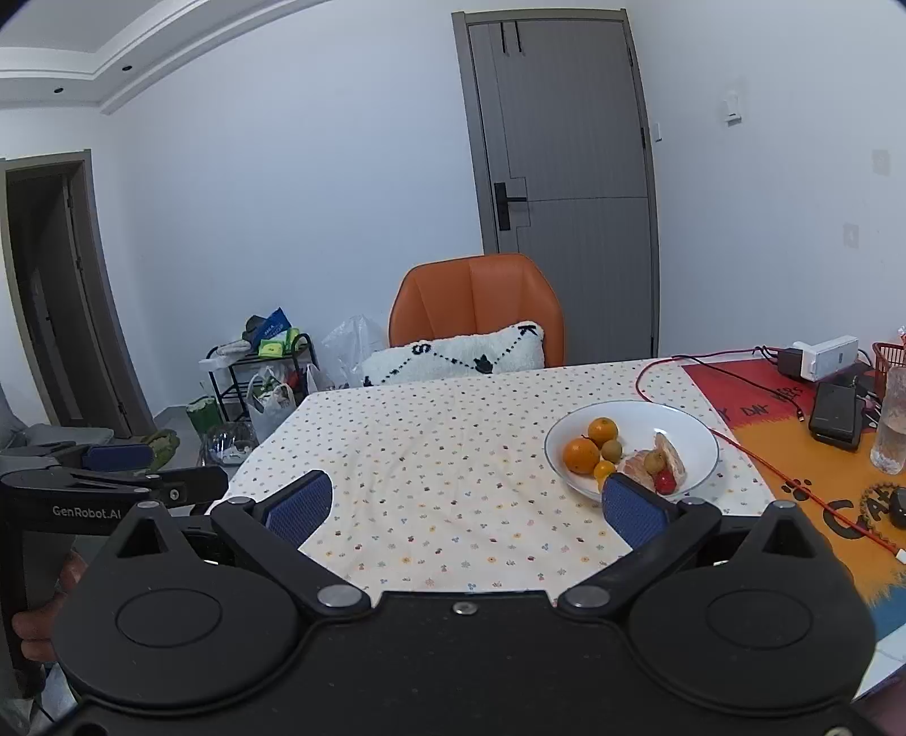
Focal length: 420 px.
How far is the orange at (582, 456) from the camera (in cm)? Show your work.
Actual span ≈ 4.2 cm
Edges: (565, 445), (596, 465)
Apparent span = √((596 − 565)² + (465 − 445)²) = 37 px
Distance = focal length × actual span ÷ apparent span = 420 × 4.2 ÷ 37 = 47.7 cm
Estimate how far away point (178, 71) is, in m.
1.606
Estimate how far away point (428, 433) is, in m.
0.612
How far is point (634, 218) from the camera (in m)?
1.874
